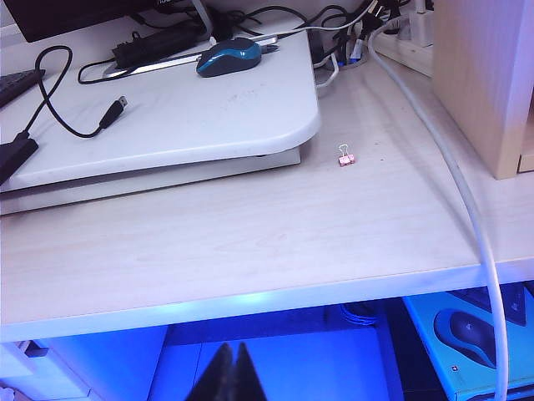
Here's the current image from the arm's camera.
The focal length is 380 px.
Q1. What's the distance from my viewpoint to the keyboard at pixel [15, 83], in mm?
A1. 735 millimetres

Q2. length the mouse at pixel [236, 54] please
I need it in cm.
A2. 9.3 centimetres

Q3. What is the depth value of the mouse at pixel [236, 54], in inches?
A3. 20.8 inches

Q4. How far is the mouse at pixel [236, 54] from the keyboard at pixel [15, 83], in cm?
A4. 49.2 centimetres

